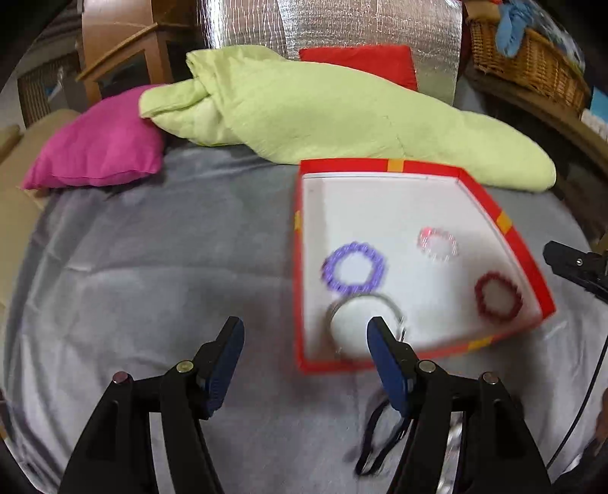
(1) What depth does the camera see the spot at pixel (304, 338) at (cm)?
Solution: Maybe 17.6 centimeters.
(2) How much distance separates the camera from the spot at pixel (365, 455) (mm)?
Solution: It's about 116 millimeters away.
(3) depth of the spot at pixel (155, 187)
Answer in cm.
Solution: Around 38.5 centimeters.
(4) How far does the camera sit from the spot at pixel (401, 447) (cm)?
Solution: I'd say 11.7 centimeters.
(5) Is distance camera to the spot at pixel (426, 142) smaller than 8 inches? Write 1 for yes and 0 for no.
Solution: 0
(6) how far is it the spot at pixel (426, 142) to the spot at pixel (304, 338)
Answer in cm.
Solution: Roughly 34.8 centimeters in a straight line.
